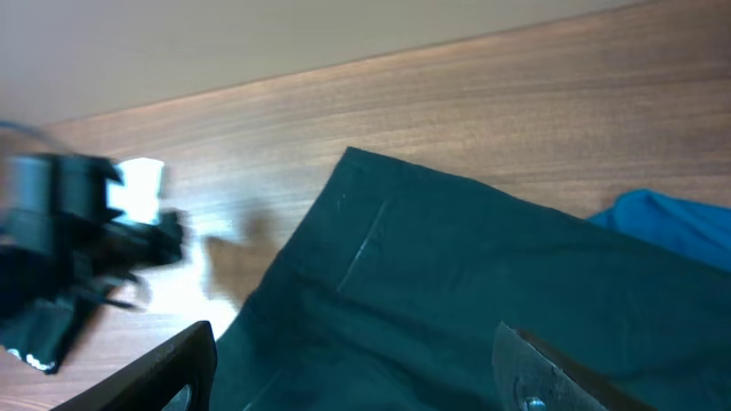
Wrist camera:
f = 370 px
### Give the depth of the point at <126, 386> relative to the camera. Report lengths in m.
The point at <126, 386> sits about 0.060 m away.

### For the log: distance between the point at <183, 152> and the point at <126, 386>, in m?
Straight line: 0.633 m.

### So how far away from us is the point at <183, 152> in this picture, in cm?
The point at <183, 152> sits about 62.3 cm away.

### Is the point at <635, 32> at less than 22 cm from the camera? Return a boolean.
false

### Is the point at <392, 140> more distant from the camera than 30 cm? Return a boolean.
true

